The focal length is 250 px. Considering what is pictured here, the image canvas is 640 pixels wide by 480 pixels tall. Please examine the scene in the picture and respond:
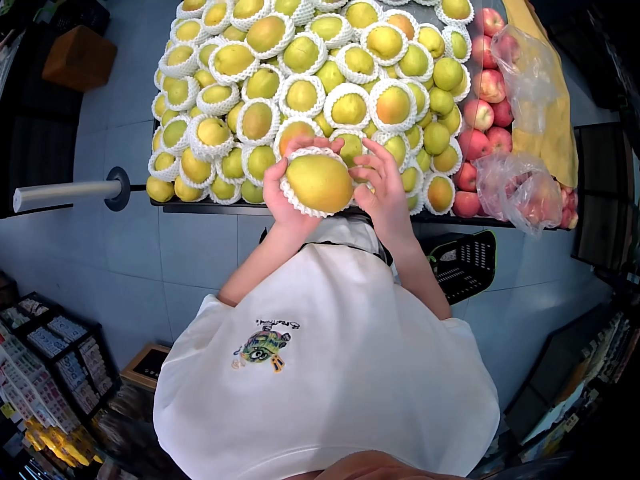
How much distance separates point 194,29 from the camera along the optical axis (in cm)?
33.5

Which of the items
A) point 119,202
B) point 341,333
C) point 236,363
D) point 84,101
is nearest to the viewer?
point 236,363

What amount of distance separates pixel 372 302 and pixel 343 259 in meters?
0.095

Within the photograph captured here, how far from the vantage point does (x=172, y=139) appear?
0.397 meters

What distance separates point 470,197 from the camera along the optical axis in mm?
518

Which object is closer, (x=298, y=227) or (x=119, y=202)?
(x=298, y=227)

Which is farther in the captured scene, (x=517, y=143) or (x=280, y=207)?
(x=517, y=143)

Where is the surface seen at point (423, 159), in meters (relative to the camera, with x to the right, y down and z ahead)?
(0.233, -0.172, 0.486)

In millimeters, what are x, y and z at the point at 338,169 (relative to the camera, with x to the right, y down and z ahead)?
(24, -86, 293)

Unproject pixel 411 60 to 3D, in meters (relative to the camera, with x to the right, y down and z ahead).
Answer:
(0.189, -0.334, 0.352)

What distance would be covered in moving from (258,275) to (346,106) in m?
0.324

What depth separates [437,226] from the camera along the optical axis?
1.475 metres

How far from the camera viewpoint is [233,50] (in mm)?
316

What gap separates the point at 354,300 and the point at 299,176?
18.1 centimetres

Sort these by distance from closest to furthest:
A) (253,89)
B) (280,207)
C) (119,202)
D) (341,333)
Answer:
(341,333) < (280,207) < (253,89) < (119,202)

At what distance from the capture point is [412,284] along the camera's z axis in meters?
0.380

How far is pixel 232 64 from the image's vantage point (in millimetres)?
335

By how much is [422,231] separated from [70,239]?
288.9cm

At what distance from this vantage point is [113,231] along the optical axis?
138.2 cm

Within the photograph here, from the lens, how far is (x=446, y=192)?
0.524 m

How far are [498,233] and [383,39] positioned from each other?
50.72 inches

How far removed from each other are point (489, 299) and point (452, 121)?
1.301 metres

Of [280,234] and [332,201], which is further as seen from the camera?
[280,234]
